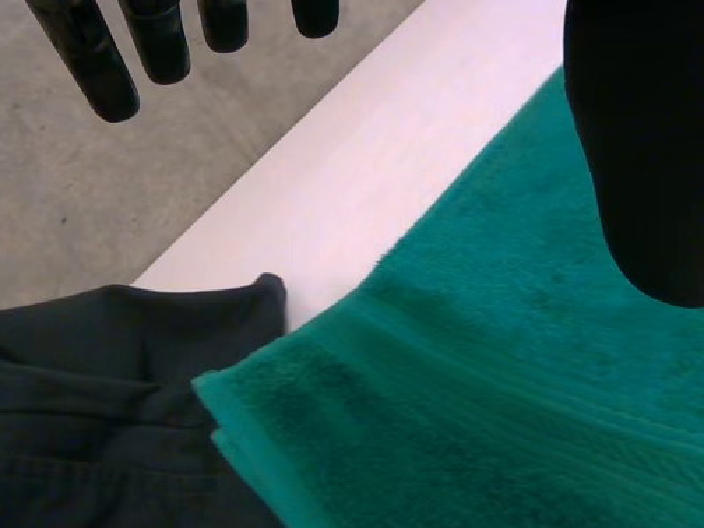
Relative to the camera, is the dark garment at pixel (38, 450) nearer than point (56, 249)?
Yes.
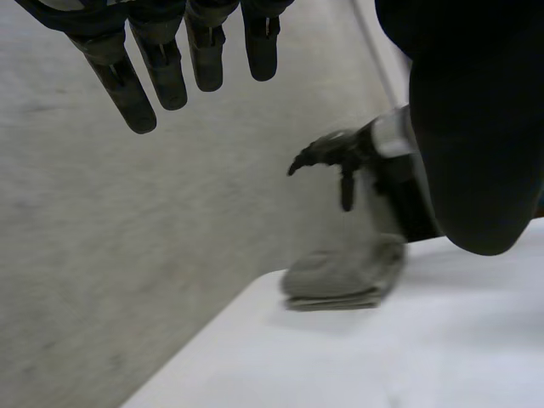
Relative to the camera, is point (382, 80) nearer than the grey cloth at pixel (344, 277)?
No.
